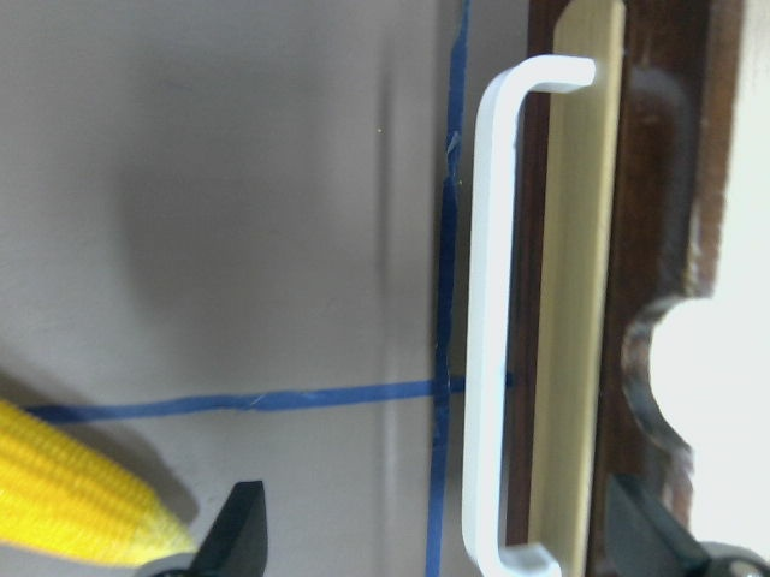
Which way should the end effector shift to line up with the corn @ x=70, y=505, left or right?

I'd say left.

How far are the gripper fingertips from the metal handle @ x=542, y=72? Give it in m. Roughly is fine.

It's 0.13 meters.

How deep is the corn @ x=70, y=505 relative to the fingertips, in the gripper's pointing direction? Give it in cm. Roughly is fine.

The corn @ x=70, y=505: 7 centimeters.

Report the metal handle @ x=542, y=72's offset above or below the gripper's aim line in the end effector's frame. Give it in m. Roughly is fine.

Go 0.12 meters up.

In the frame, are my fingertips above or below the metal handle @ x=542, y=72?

In the frame, the fingertips are below the metal handle @ x=542, y=72.

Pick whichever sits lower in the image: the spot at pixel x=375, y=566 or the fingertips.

In the image, the spot at pixel x=375, y=566 appears lower than the fingertips.

